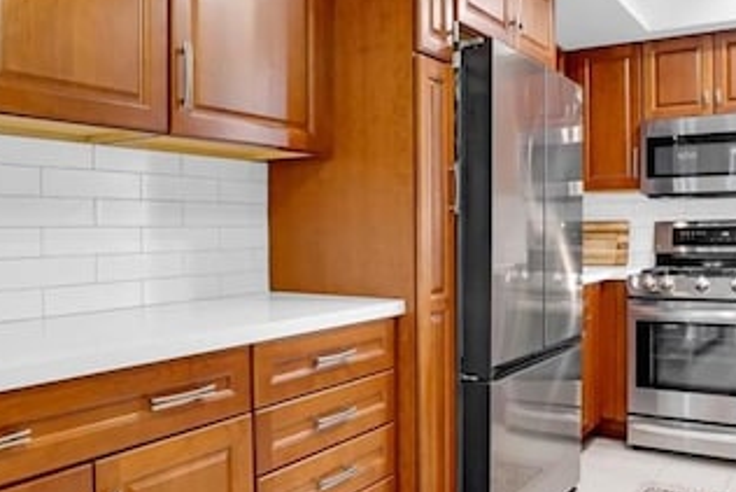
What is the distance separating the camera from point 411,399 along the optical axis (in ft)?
7.40

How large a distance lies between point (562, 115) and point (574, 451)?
142 cm

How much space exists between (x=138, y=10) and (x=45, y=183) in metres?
0.53

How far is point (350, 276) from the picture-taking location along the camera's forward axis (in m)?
2.36

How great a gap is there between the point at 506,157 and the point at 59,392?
5.19 ft

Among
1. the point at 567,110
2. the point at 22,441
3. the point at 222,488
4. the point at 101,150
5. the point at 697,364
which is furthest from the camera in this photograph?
the point at 697,364

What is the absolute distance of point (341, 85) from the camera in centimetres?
235

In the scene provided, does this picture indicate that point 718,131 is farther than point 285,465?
Yes

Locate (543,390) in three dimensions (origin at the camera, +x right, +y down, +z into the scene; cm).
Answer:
(69, 56, 269)

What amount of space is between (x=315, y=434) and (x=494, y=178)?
3.31 ft

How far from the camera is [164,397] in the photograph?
1542 mm

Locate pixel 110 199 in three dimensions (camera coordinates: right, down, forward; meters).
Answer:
(-0.73, -0.14, 2.08)

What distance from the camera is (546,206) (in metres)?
2.64

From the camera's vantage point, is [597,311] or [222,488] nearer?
[222,488]

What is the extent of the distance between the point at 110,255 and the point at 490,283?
3.85 ft

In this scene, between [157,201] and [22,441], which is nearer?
[22,441]

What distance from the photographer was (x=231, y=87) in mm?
2024

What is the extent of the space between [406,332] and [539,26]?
153cm

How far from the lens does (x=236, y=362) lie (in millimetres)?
1703

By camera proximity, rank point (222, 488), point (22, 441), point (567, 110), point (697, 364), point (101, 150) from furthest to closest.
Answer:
point (697, 364) > point (567, 110) > point (101, 150) > point (222, 488) > point (22, 441)

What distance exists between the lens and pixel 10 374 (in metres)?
1.26

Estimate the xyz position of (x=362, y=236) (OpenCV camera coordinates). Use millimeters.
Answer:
(-11, -33, 2328)

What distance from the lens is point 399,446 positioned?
228 cm
